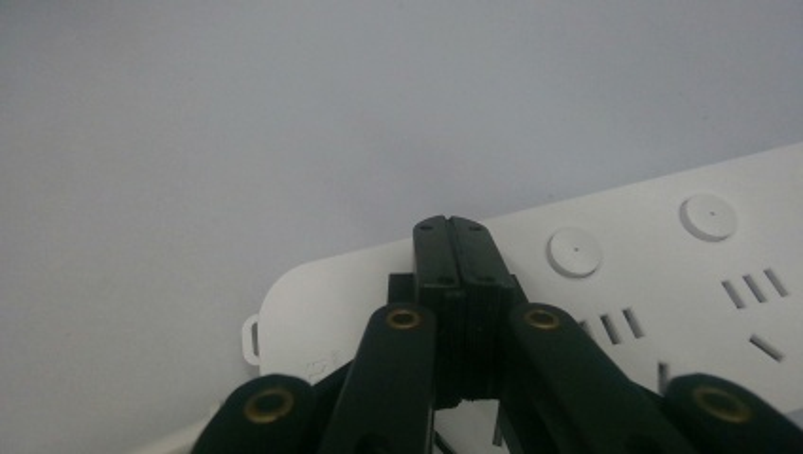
**Along the viewing direction, how far away is the round button at (x=572, y=250) (inches)? Roughly is fine.**
5 inches

**is the round button at (x=572, y=250) over 1 inch wide
Reply YES or NO.**
NO

